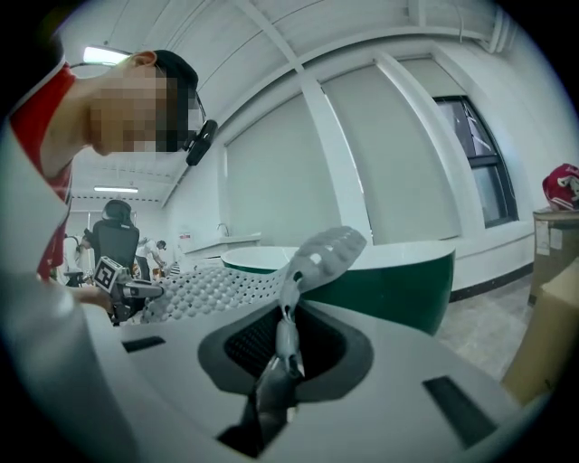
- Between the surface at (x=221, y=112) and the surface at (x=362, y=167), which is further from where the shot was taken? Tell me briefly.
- It's the surface at (x=221, y=112).
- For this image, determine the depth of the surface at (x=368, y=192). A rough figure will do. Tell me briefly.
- The camera is 42 inches from the surface at (x=368, y=192).
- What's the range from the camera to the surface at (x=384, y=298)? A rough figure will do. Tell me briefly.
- Roughly 14 inches.
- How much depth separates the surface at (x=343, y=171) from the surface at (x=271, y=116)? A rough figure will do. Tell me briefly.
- Just about 20 inches.
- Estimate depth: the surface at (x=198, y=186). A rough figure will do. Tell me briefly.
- 89 inches, roughly.
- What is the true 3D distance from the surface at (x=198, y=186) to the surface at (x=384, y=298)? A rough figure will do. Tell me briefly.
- They're about 119 inches apart.
